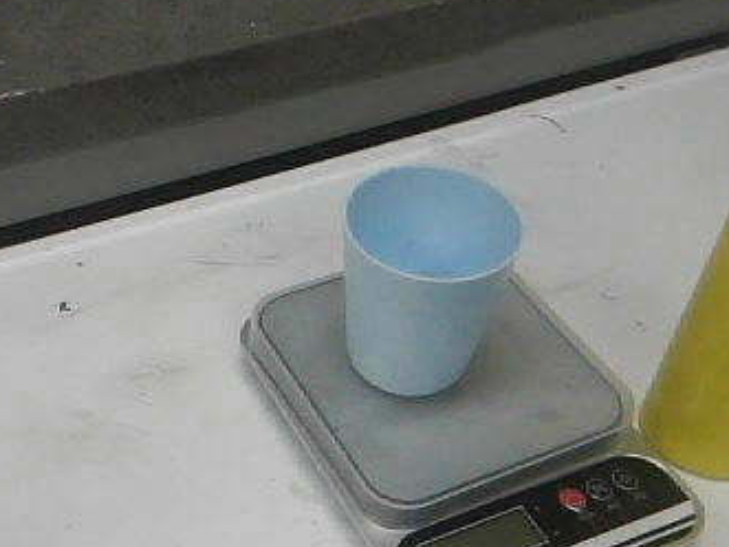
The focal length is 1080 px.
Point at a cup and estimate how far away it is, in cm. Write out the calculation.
Location: (430, 230)
Opposite edges: (432, 166), (432, 393)
Size in the image = 393 - 166 = 227 px
Physical size ≈ 9.9 cm
Depth = focal length × physical size / size in the image = 1080 × 9.9 / 227 = 47.1 cm
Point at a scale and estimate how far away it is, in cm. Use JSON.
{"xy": [518, 481], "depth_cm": 47.7}
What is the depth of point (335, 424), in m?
0.480
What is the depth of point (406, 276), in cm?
42.6
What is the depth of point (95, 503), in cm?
49.4
